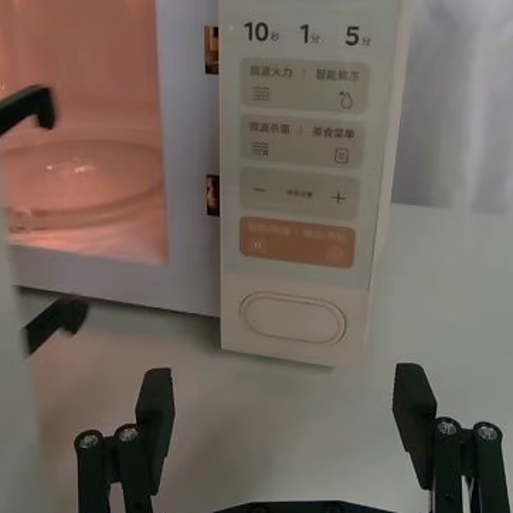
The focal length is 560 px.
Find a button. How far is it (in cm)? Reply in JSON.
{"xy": [275, 315], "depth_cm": 30.2}
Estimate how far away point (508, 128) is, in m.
0.59
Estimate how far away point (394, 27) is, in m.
0.24
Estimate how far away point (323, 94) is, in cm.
25.2
